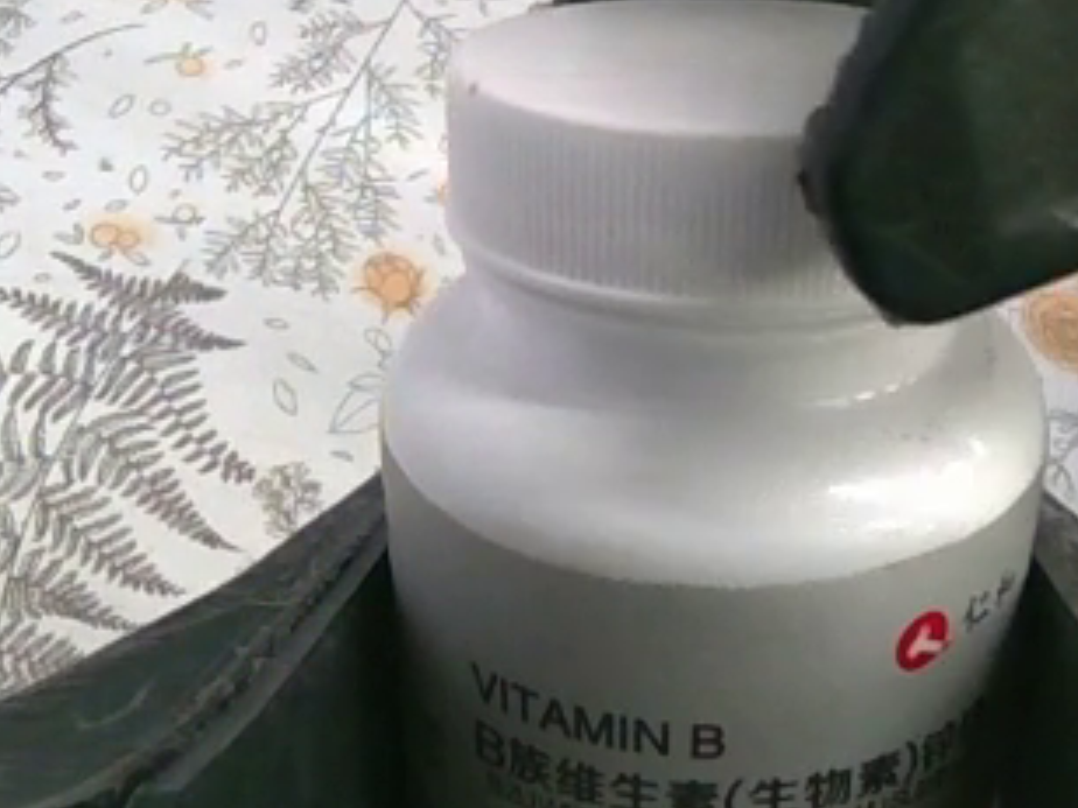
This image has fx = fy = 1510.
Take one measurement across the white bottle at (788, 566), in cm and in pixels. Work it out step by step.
Physical span ≈ 4.5 cm
Edges: (393, 566), (1027, 566)
Span in pixels = 1027 - 393 = 634 px
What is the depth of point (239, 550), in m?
0.392
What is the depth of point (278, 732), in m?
0.093
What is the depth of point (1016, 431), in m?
0.106
